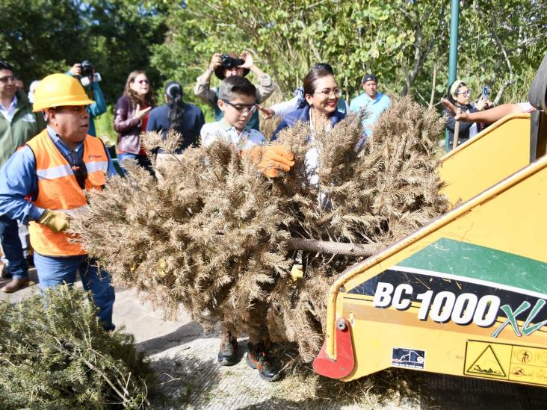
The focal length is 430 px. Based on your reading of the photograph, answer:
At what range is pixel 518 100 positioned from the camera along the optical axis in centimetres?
873

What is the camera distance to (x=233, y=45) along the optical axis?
9289mm

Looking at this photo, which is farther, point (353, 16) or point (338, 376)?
point (353, 16)

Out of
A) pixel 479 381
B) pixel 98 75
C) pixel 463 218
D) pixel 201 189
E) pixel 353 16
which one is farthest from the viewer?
pixel 353 16

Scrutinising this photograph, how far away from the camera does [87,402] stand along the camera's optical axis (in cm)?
235

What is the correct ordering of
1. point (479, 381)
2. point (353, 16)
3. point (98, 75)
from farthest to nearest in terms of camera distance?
point (353, 16)
point (98, 75)
point (479, 381)

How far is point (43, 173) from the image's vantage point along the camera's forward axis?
2941 mm

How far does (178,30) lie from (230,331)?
19175 millimetres

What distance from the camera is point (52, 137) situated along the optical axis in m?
2.99

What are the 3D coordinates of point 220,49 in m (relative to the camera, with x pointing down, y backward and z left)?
(-3.31, -9.18, 1.14)

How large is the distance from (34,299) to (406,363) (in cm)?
214

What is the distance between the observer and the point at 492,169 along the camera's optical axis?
3.26 m

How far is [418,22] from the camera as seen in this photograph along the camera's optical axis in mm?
8219

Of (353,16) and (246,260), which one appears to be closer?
(246,260)

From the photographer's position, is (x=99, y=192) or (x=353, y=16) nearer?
(x=99, y=192)

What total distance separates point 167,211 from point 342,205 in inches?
37.8

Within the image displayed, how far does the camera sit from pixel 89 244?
93.3 inches

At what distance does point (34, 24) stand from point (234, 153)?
79.4ft

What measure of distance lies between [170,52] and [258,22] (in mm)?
17175

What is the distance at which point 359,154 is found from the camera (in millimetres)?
2549

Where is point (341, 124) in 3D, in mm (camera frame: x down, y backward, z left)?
(-455, -2432, -386)

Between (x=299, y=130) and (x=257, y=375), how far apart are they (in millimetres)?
1813

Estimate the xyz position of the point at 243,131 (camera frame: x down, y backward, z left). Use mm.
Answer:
(-546, -3211, 226)
